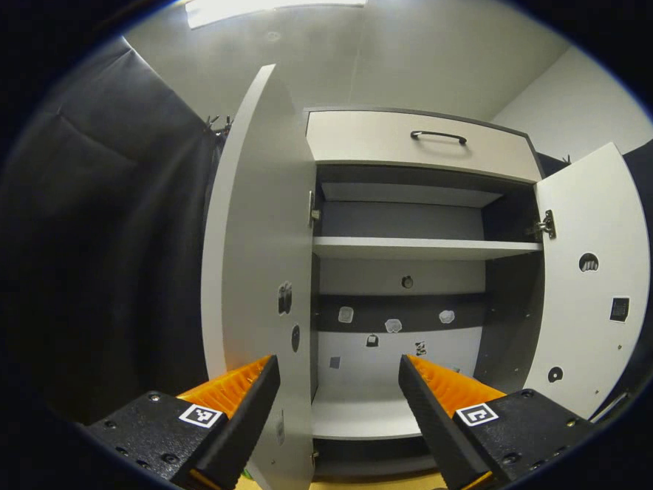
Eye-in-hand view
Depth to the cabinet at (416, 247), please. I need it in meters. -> approx. 0.40 meters
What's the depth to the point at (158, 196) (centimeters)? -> approx. 58 centimeters
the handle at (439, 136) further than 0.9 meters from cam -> no
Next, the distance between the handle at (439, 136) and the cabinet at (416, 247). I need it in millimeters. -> approx. 269 millimeters
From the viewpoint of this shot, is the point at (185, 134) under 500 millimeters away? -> no
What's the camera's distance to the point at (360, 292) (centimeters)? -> approx. 61 centimeters
